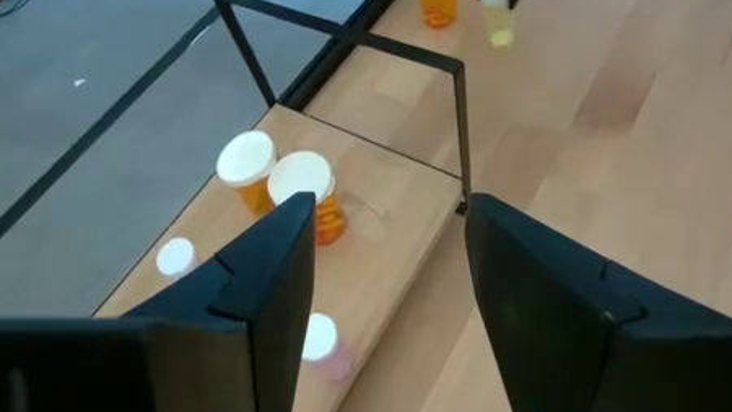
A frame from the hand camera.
Input: Suppose the white cap at [246, 160] stays put and the white-capped pale yellow medicine bottle at [498, 15] gets nudged toward it. Seen from the camera, does the white-capped pale yellow medicine bottle at [498, 15] slide right or left?
Output: left
Input: If the white cap at [246, 160] stays put and the white-capped pale yellow medicine bottle at [498, 15] is nudged so they separate, which way is the white-capped pale yellow medicine bottle at [498, 15] nudged, right or left, as the camera sees it?
Output: right
